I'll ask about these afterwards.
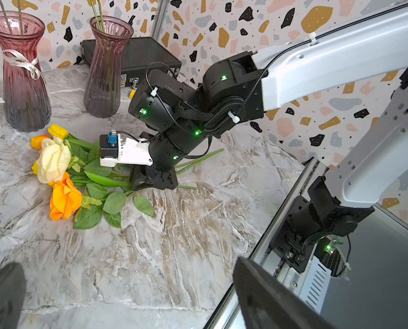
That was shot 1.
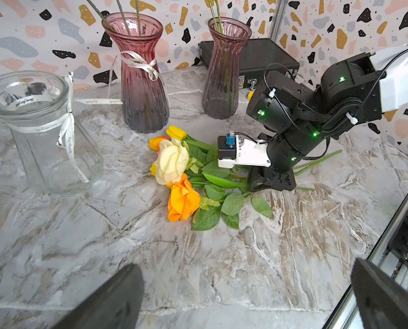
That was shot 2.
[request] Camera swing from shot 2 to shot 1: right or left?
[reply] right
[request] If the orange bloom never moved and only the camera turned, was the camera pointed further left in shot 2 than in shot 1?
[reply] yes
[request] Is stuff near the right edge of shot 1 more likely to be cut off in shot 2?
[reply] yes
